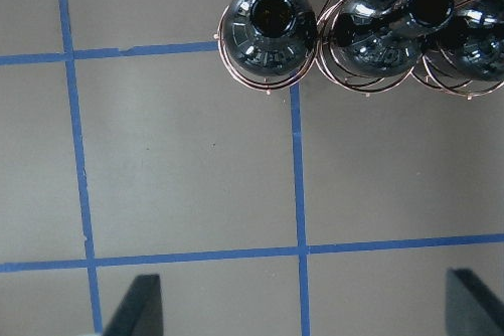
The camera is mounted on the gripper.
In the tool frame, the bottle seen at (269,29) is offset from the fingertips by 1.1 cm left, 9.3 cm up and 10.2 cm forward.
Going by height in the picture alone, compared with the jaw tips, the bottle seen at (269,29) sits higher.
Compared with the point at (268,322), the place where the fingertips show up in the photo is higher.
